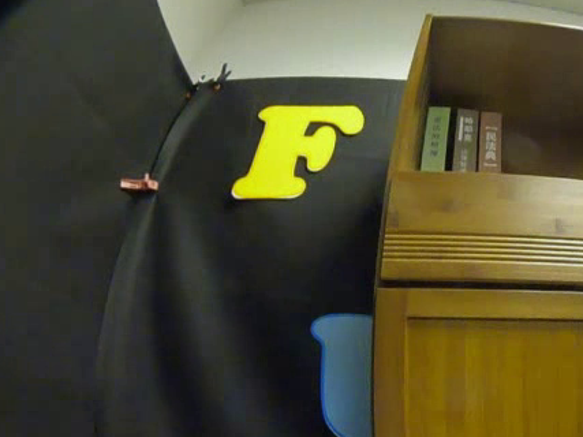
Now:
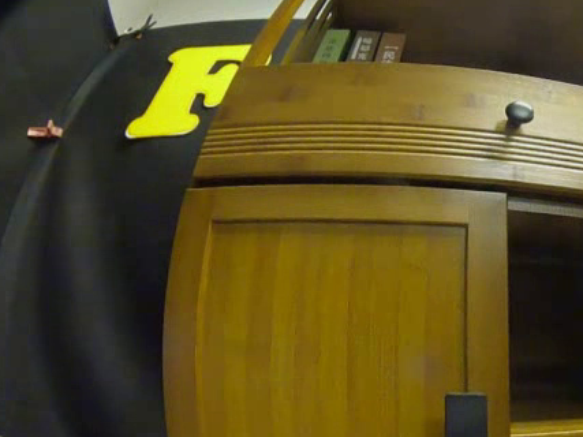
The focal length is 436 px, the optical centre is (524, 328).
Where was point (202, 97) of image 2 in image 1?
[304, 160]
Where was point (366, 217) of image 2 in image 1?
[532, 316]
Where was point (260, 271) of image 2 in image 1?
[452, 357]
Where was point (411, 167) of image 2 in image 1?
[558, 275]
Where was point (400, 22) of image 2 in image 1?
[490, 97]
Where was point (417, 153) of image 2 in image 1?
[560, 263]
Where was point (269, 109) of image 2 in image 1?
[436, 219]
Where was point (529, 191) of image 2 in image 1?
out of view
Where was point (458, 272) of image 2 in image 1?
out of view
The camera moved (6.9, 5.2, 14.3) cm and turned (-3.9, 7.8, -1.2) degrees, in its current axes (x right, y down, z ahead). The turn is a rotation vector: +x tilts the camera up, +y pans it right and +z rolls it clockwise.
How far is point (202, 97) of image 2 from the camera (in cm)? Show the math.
Same point in image 1: (304, 160)
Lens distortion: too large to triangulate
Depth ≈ 60.8 cm
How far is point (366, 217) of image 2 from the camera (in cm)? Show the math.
Same point in image 1: (532, 316)
Lens distortion: too large to triangulate
Depth ≈ 31.4 cm
